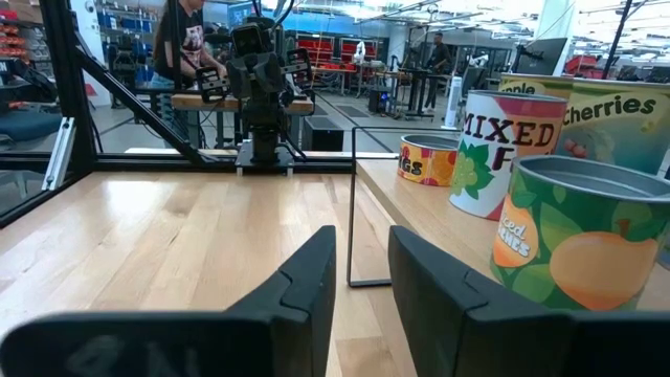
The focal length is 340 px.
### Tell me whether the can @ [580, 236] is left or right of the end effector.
Right for the can @ [580, 236].

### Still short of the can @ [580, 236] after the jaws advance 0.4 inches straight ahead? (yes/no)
yes

